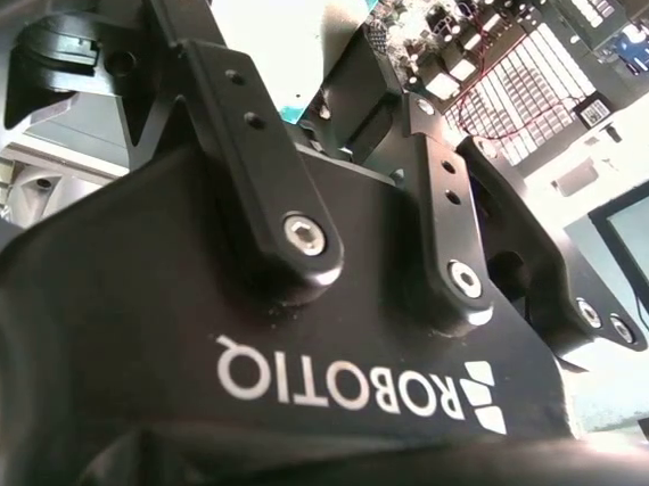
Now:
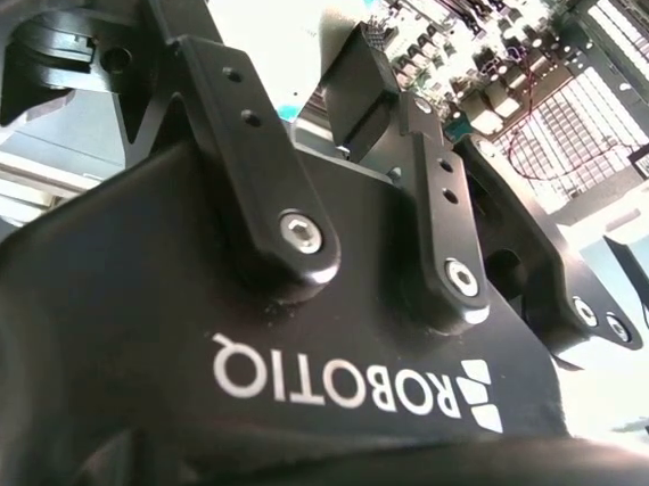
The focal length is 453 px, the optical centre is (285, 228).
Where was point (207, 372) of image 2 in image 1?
on the gripper
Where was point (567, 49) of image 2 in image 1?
[522, 7]
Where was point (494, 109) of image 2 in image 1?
[450, 72]
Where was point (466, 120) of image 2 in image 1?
[422, 85]
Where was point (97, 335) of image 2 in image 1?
on the gripper
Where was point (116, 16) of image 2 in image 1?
moved
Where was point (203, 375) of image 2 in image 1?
on the gripper
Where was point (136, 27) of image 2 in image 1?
moved
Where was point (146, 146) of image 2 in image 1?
on the gripper
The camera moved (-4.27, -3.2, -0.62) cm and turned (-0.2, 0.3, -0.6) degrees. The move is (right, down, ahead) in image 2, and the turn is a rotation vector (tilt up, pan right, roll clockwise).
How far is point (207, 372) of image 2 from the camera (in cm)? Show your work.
In image 1: it moves with the camera, so can't triangulate
Depth by eye ≈ 6.1 cm
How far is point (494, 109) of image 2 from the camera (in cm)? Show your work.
In image 1: (450, 72)
Lens distortion: small
Corrected for the turn = (450, 72) rotated by (0.2, -0.3, 0.6) degrees = (449, 72)
Disparity in x = 449 - 494 = -45 px
Pixels from centre = 449 - 285 = 164 px
Depth = (focal length · move right - pixels from centre · move ahead) / disparity = (453 · (-4.27) - 164 · (-0.62)) / (-45) = (-1934.31 - (-101.68)) / (-45) = -1832.63 / (-45) = 40.7 cm
